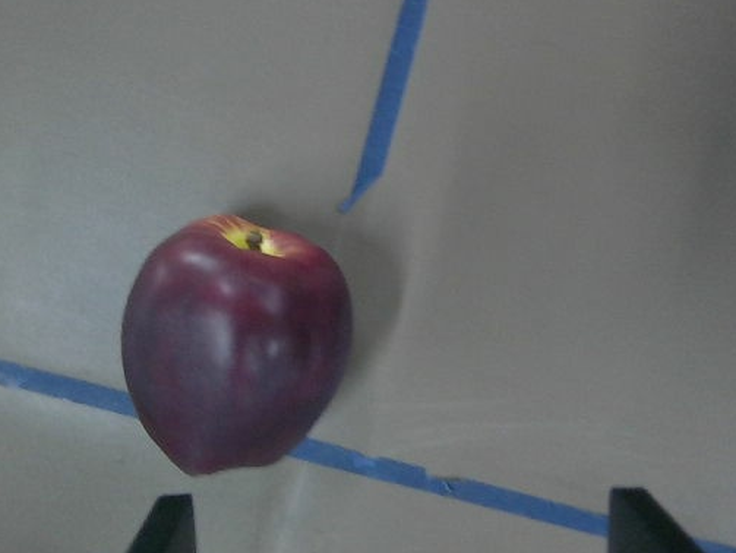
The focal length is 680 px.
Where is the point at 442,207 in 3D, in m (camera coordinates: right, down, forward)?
(0.029, -0.027, 0.269)

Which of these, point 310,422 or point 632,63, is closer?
point 310,422

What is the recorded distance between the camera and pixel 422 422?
0.281 meters

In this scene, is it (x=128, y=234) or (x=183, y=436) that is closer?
(x=183, y=436)

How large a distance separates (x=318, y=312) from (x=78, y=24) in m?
0.148

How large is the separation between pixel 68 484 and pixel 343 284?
5.89 inches

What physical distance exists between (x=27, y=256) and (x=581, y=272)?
0.727ft

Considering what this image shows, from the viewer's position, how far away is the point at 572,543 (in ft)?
0.950

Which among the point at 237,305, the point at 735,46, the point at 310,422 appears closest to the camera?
the point at 237,305

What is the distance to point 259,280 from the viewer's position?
21.3cm

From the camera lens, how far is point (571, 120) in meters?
0.264

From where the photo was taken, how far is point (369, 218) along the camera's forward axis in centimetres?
26.9

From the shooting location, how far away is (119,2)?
0.255 m

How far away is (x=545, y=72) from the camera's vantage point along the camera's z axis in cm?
26.2

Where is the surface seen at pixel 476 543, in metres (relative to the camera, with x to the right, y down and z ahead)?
(0.045, 0.112, 0.289)

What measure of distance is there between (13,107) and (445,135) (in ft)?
0.553

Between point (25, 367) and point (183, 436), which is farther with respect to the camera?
point (25, 367)

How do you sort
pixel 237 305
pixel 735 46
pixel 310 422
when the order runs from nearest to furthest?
1. pixel 237 305
2. pixel 310 422
3. pixel 735 46

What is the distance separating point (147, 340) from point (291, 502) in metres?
0.109

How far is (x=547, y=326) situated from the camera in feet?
0.906

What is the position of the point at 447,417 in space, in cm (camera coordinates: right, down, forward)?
(3.2, 5.8, 28.1)

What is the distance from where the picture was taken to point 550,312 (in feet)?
0.904

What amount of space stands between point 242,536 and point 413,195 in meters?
0.159
